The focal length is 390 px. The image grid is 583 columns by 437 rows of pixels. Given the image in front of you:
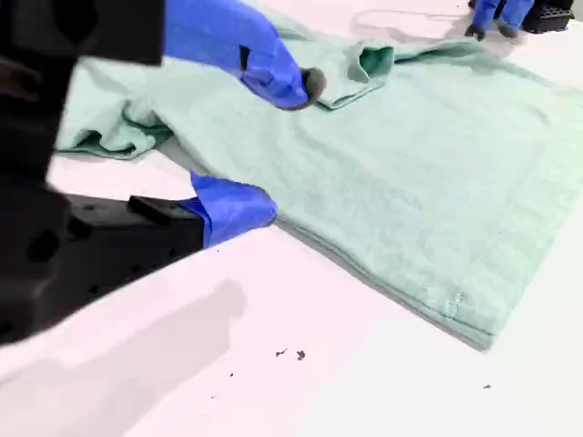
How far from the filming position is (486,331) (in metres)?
0.15
